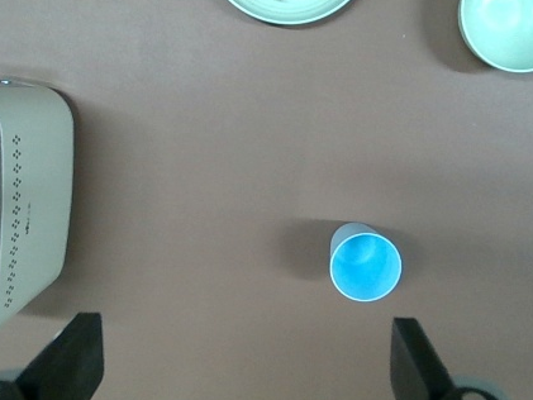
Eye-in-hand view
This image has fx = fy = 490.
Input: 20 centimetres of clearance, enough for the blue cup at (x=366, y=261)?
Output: Yes
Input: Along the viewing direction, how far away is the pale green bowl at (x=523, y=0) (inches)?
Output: 22.0
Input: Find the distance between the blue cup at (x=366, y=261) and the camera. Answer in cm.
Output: 59.0
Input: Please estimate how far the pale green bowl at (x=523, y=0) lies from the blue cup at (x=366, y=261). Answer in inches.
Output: 13.9
